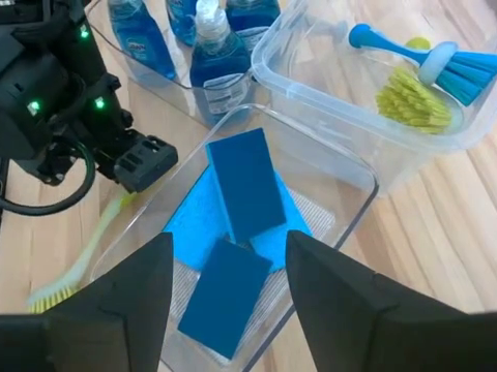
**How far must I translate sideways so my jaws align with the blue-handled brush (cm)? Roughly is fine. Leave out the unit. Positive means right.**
+18

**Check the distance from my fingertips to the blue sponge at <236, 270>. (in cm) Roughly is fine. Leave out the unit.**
25

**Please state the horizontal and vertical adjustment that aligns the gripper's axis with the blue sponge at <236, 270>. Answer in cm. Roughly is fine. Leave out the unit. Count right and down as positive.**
(+3, +15)

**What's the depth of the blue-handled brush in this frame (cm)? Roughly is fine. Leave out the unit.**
24

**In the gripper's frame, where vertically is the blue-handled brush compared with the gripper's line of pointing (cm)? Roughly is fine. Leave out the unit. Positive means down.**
-5

